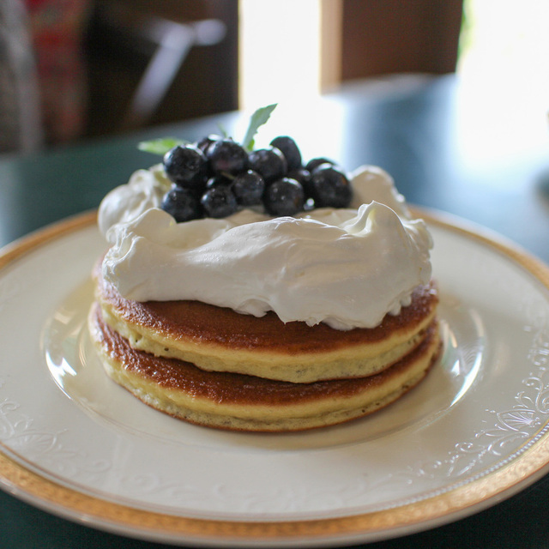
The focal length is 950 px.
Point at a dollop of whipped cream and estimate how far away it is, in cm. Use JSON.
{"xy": [271, 254], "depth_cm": 31.9}
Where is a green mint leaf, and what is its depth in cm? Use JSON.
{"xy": [160, 145], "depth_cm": 38.3}
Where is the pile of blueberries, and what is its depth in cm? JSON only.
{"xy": [250, 180], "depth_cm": 35.4}
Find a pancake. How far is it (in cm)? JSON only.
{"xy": [254, 390], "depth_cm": 32.6}
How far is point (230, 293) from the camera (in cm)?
32.4
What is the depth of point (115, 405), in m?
0.332
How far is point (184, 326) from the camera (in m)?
0.328
